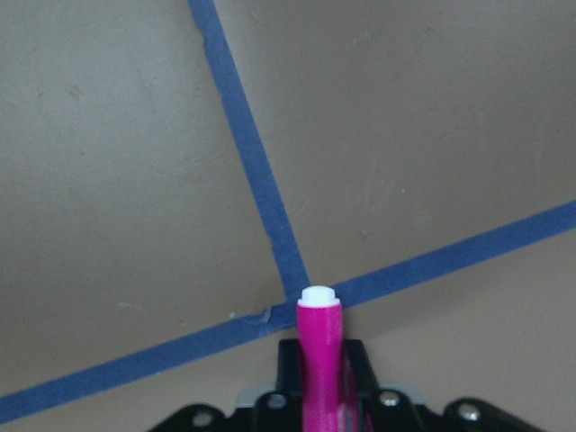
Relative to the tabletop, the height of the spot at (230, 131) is 0 millimeters.
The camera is 163 millimeters above the tabletop.
